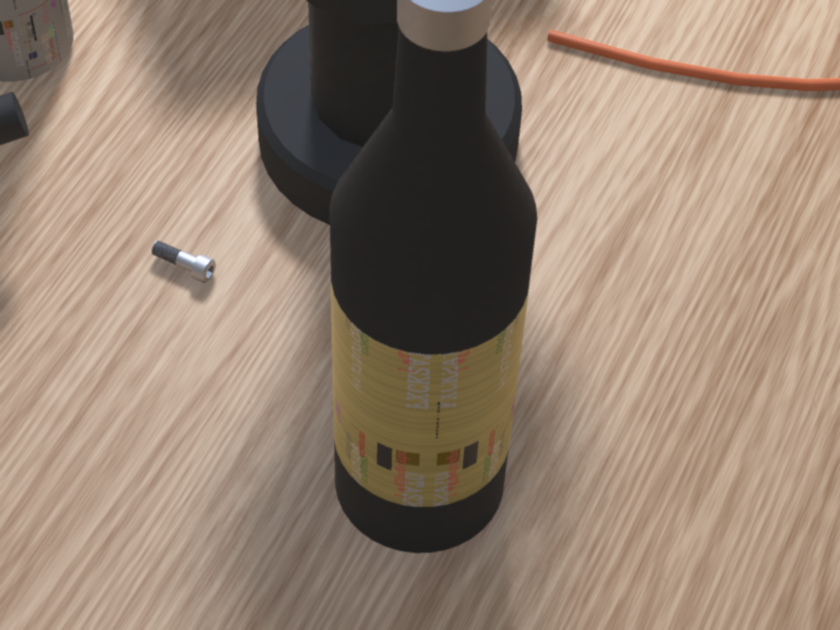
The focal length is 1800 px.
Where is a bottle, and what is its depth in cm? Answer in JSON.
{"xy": [429, 294], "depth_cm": 63.4}
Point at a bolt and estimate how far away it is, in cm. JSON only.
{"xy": [185, 261], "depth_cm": 86.4}
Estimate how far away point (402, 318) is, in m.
0.648
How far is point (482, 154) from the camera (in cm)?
61.5
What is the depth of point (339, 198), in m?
0.649
